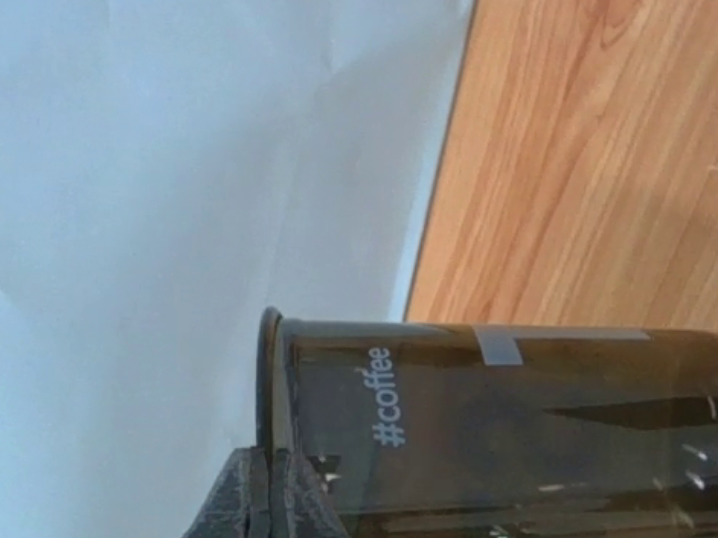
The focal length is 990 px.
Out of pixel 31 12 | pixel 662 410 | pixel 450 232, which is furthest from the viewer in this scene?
pixel 450 232

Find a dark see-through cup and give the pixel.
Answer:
(570, 482)

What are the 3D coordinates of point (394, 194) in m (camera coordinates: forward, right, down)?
(0.328, 0.010, -0.024)

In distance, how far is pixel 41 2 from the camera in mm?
251

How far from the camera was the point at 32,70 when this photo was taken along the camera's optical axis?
0.252m

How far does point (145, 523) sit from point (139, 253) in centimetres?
8.5

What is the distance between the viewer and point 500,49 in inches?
12.54

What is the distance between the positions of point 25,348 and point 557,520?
0.162 meters

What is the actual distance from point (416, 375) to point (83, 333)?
0.137 m

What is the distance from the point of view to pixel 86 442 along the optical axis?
278 millimetres

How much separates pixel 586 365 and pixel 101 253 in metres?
0.146

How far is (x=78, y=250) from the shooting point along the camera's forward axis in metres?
0.266

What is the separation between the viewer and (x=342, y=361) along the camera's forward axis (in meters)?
0.163

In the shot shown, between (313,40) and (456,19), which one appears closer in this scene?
(313,40)

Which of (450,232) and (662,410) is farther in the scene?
(450,232)

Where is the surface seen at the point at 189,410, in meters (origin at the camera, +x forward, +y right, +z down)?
(0.296, -0.052, 0.043)

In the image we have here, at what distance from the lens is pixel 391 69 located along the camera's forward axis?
317 millimetres

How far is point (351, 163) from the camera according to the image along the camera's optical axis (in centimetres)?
31.5
